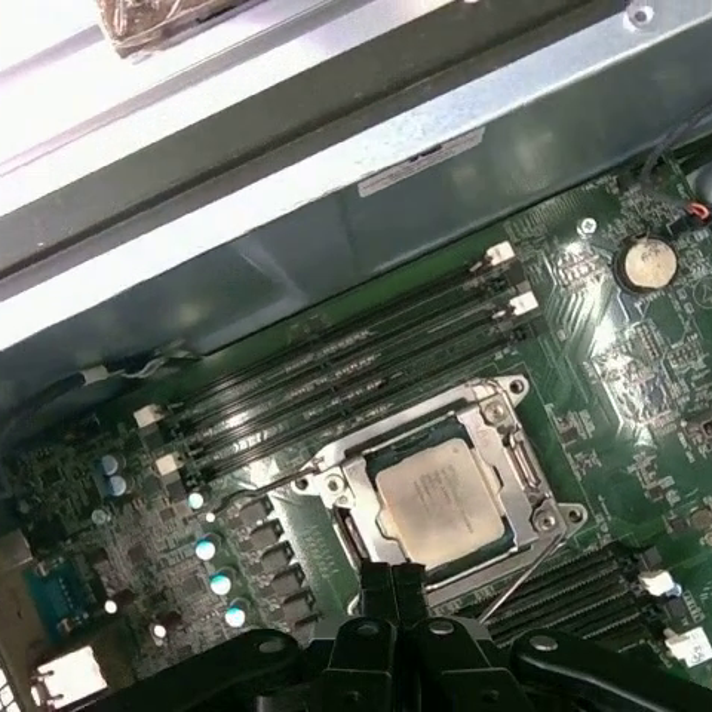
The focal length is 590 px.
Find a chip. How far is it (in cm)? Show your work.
Location: (441, 515)
Edges: (411, 455), (462, 557)
Size in the image = √((462 - 411)² + (557 - 455)²) = 114 px
Actual size ≈ 4.4 cm
Distance = focal length × actual size / size in the image = 590 × 4.4 / 114 = 22.8 cm
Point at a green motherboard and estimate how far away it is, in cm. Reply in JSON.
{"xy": [656, 414], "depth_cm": 23.2}
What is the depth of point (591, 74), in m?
0.089
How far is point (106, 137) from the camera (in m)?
0.269
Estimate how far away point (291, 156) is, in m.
0.089
